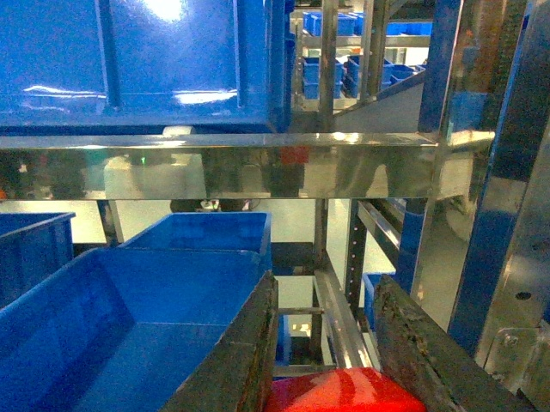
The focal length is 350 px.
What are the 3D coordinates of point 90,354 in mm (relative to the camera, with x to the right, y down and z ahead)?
(-335, 249, 607)

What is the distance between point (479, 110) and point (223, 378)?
0.739ft

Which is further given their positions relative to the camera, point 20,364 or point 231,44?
point 20,364

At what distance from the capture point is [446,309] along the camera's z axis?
0.933 feet

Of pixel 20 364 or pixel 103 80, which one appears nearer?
pixel 103 80

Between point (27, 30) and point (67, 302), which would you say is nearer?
point (27, 30)

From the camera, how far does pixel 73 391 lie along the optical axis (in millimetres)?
530

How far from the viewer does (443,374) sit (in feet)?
0.209

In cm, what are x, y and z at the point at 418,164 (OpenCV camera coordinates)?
(9.2, -3.3, 22.9)

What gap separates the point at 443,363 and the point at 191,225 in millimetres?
1024

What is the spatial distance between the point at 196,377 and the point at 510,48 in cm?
24.1

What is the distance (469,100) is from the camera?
0.700 ft

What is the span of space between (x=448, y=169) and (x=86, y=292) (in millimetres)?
625

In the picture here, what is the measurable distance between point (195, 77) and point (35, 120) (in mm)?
137

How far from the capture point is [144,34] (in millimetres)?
259

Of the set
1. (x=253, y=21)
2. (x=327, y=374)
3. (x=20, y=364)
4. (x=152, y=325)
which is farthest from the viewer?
(x=152, y=325)

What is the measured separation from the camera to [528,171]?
0.248 meters

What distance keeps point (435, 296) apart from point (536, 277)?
9.8 centimetres

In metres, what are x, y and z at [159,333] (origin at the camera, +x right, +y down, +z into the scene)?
(-0.234, 0.232, 0.665)

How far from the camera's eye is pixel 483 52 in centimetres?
20.3

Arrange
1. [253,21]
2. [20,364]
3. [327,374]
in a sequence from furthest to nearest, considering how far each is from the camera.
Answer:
[20,364], [253,21], [327,374]

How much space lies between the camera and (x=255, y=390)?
6.7 centimetres

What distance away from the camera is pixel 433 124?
231 millimetres
